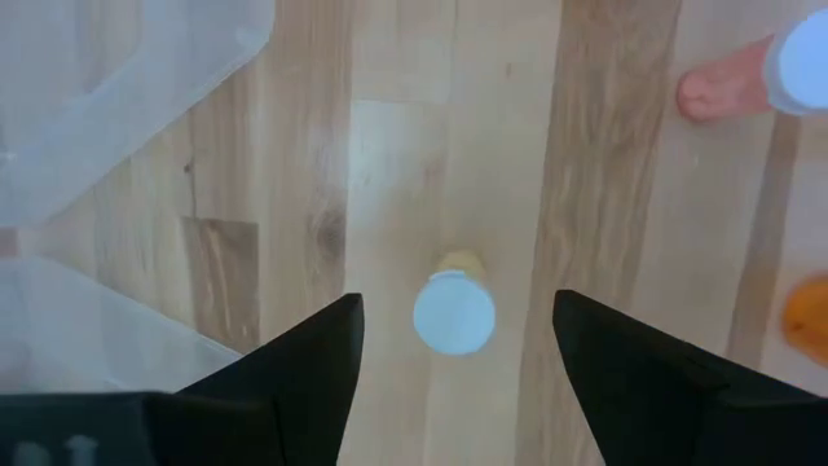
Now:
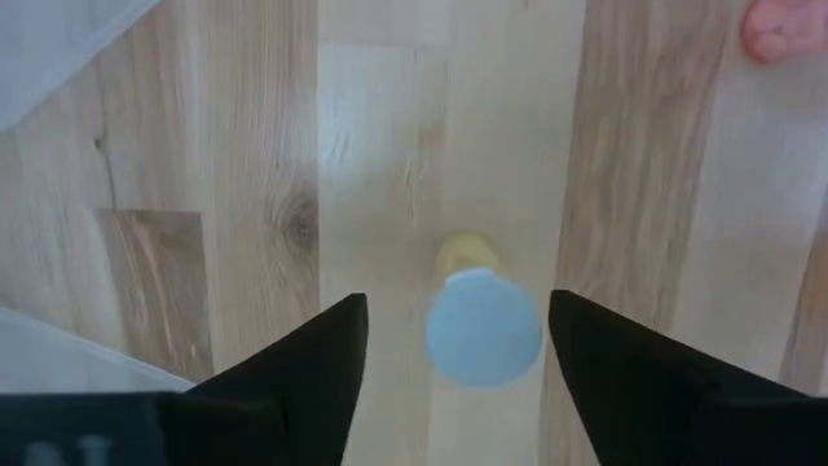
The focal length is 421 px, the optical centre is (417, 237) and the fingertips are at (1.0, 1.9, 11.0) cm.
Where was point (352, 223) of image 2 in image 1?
[373, 234]
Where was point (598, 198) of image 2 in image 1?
[566, 222]
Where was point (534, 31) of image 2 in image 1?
[514, 95]
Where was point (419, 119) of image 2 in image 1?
[425, 158]
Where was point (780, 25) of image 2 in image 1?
[703, 94]
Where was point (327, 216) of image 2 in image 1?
[353, 229]
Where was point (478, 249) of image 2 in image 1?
[467, 258]
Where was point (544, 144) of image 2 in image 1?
[521, 179]
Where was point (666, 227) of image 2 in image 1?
[622, 245]
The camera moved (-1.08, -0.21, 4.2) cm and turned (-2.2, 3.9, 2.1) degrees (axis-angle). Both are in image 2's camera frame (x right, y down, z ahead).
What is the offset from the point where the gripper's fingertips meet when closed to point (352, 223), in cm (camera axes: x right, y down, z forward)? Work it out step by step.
Same point in image 1: (373, 234)
Lens distortion: small
With the camera's turn undone = (373, 234) rotated by (2.2, -3.9, -2.1) degrees = (343, 220)
Disparity in x = 343 − 352 = -9 px, too small to triangulate
Estimated depth ≈ 14.9 cm
Right of the camera = (x − centre x) × depth / focal length = (352 − 417) × 14.9 / 421 = -2.3 cm
Down from the camera = (y − centre y) × depth / focal length = (223 − 237) × 14.9 / 421 = -0.5 cm
Offset = (right, down, depth) − fingertips = (-2.3, -0.5, 14.9) − (1.0, 1.9, 11.0) = (-3.3, -2.4, 3.9) cm
Between the fingers? no
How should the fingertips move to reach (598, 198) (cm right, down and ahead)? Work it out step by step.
Same point in image 1: (566, 222)
Lens distortion: small
With the camera's turn undone = (566, 222) rotated by (2.2, -3.9, -2.1) degrees = (534, 201)
Disparity in x = 534 − 598 = -64 px
Pixels from centre = 534 − 417 = 117 px
Depth = (focal length × move right − pixels from centre × move ahead) / disparity = (421 × (-1.08) − 117 × 4.2) / (-64) = (-454.68 − 491.4) / (-64) = -946.08 / (-64) = 14.8 cm
Right of the camera = (x − centre x) × depth / focal length = (598 − 417) × 14.8 / 421 = 6.4 cm
Down from the camera = (y − centre y) × depth / focal length = (198 − 237) × 14.8 / 421 = -1.4 cm
Offset = (right, down, depth) − fingertips = (6.4, -1.4, 14.8) − (1.0, 1.9, 11.0) = (5.4, -3.3, 3.8) cm
Between the fingers? no
